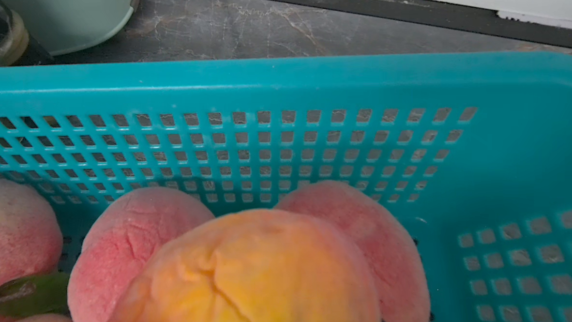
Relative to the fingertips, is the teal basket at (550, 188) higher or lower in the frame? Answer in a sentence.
In the frame, the teal basket at (550, 188) appears higher than the fingertips.
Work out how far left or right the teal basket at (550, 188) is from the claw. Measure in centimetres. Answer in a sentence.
The lateral shift required before the jaws line up with the teal basket at (550, 188) is 13 cm to the right.
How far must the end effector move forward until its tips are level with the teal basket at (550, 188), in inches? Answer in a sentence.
The remaining forward travel before the fingers are even with the teal basket at (550, 188) is 2 in.
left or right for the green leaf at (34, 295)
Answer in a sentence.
To line up with the green leaf at (34, 295), the gripper must shift left.
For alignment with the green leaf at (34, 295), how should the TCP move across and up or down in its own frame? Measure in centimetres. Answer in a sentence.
The in-plane displacement from the gripper axis to the green leaf at (34, 295) amounts to 10 cm to the left and 5 cm down.
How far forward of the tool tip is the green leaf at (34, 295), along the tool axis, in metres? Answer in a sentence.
Along where the gripper points, the separation between its tips and the green leaf at (34, 295) is 0.03 m.
